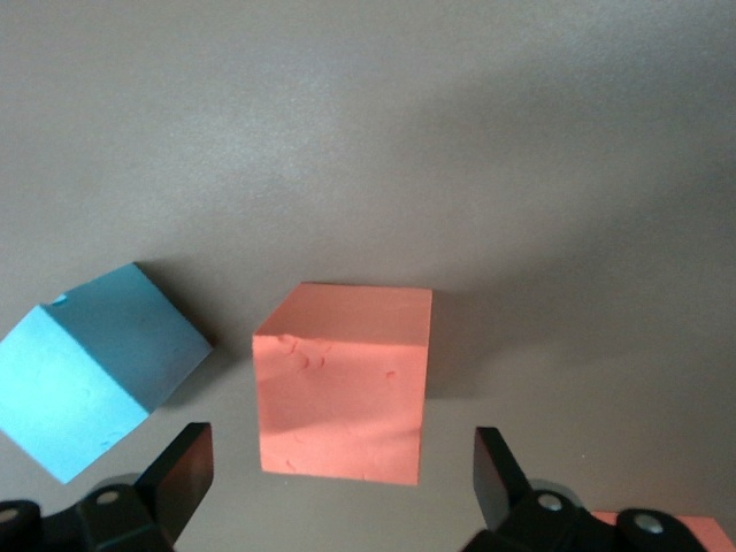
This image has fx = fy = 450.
Looking at this frame, how far are the fingertips from the light-blue cube? Report lengths in inches. Roughly is fine. Answer in a sentence. I'd put it at 4 inches.
how far r the fingers from the orange-red block
Report lengths in inches. Roughly is fine. Tell me briefly. Something like 1 inch.
